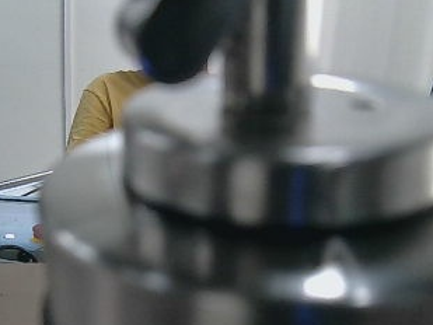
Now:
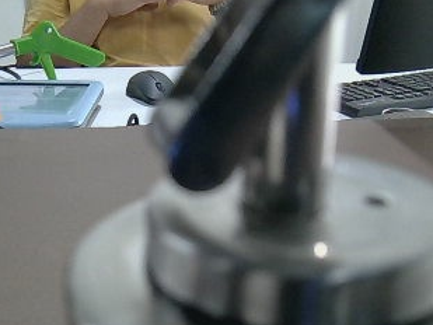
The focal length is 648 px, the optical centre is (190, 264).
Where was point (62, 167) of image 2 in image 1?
hidden
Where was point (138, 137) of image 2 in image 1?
hidden
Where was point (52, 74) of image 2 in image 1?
hidden
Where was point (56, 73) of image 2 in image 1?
hidden
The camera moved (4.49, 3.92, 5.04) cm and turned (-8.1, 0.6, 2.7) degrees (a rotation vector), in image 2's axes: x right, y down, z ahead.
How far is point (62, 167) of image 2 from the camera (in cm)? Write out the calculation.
In image 1: hidden, so can't triangulate
Estimated depth ~ 54.9 cm
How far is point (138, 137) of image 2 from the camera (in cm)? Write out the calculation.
In image 1: hidden, so can't triangulate
Estimated depth ~ 61.6 cm
